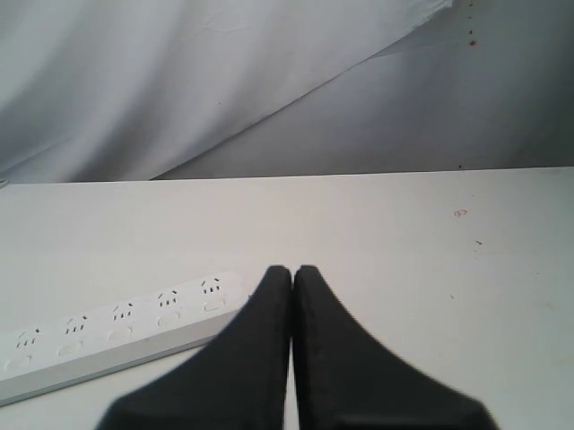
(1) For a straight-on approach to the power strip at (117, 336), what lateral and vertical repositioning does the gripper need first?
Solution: 149 millimetres to the left and 181 millimetres down, roughly.
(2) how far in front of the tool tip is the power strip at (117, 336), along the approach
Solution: Looks like 228 millimetres.
